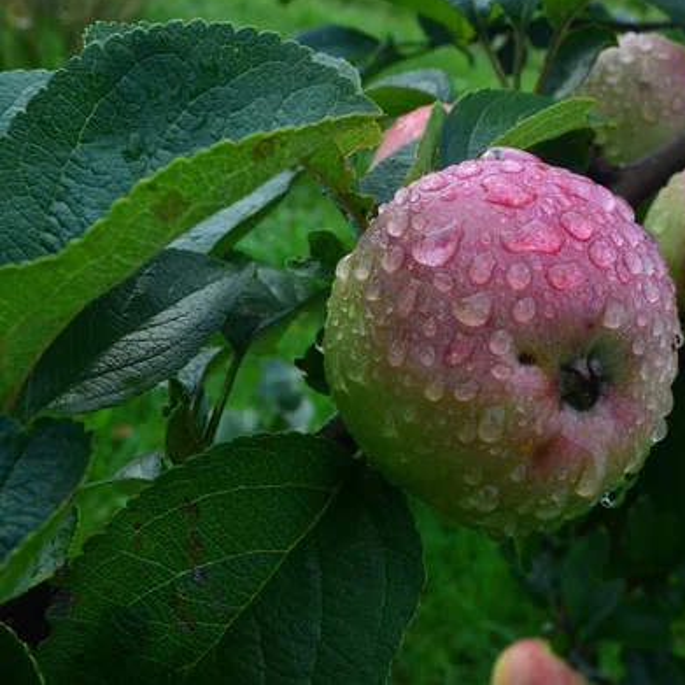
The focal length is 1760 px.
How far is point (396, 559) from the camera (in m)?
0.312
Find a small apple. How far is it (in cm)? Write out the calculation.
Pixel: (503, 342)
Edges: (482, 156), (524, 531)
Span in pixels = √((524 − 482)² + (531 − 156)²) = 377 px
Real span ≈ 6.4 cm
Distance = focal length × real span ÷ span in pixels = 1760 × 6.4 ÷ 377 = 29.9 cm
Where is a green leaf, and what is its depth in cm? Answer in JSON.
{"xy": [684, 472], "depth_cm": 39.6}
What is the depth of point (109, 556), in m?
0.295
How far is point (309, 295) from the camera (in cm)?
36.8
